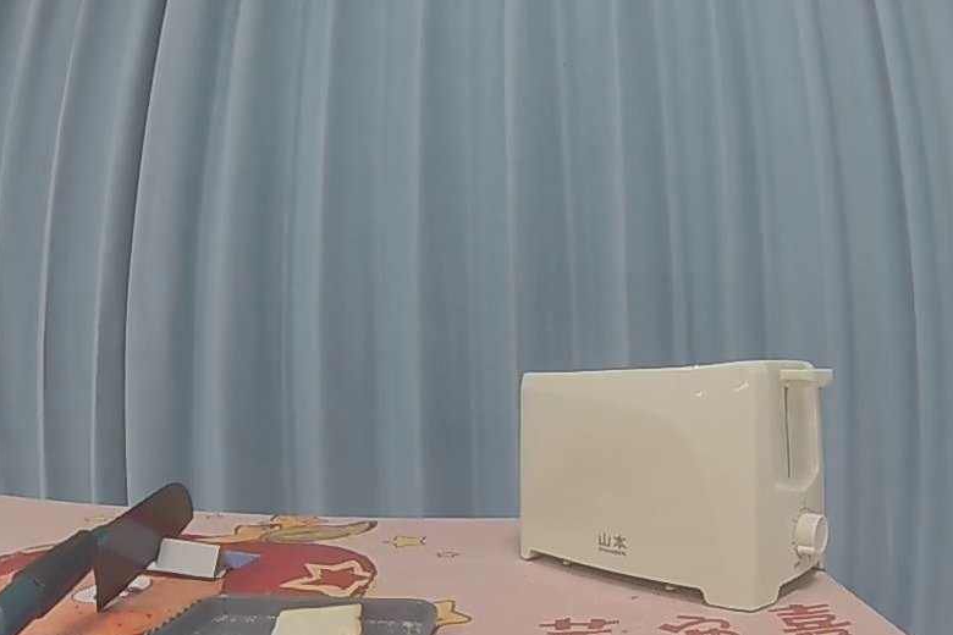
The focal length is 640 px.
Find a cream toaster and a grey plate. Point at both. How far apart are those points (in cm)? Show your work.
Cream toaster: pixel (670, 478), depth: about 42.2 cm
Grey plate: pixel (401, 627), depth: about 36.5 cm
Offset across the image: about 19.0 cm
Depth offset = 42.2 - 36.5 = 5.7 cm
Total distance = sqrt(offset across the image^2 + depth offset^2) = sqrt(19.0^2 + 5.7^2) = 19.8 cm
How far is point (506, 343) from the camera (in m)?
1.19
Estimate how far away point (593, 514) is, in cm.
47.0
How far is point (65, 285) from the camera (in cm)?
124.6
